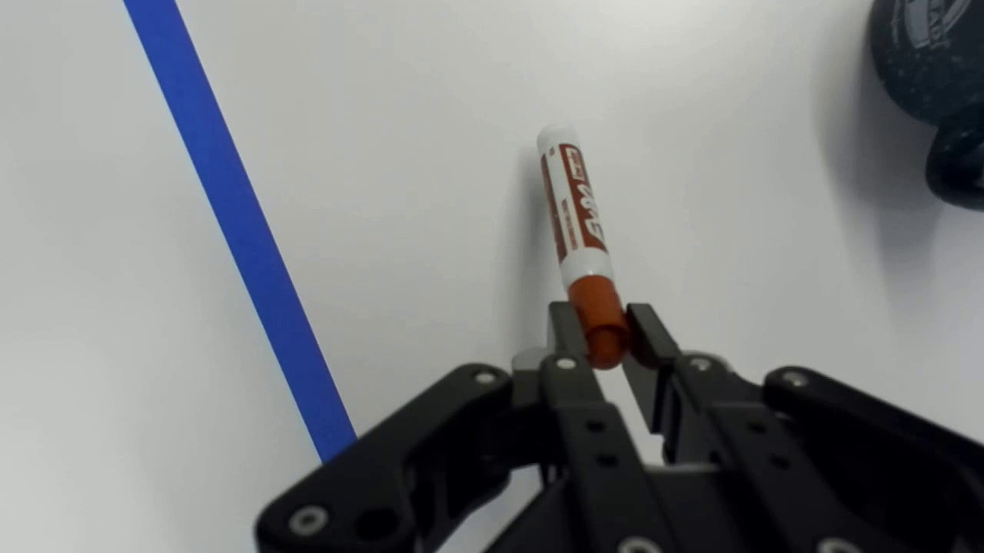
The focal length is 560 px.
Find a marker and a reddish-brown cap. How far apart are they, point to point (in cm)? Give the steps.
Marker: at (579, 236), depth ≈ 19.3 cm
Reddish-brown cap: at (593, 294), depth ≈ 17.2 cm
Offset across the image ≈ 1.9 cm
Depth offset = 19.3 - 17.2 = 2.1 cm
Total distance = sqrt(offset across the image^2 + depth offset^2) = sqrt(1.9^2 + 2.1^2) = 2.8 cm
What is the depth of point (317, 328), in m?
0.293
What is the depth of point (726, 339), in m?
0.283
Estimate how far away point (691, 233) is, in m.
0.274
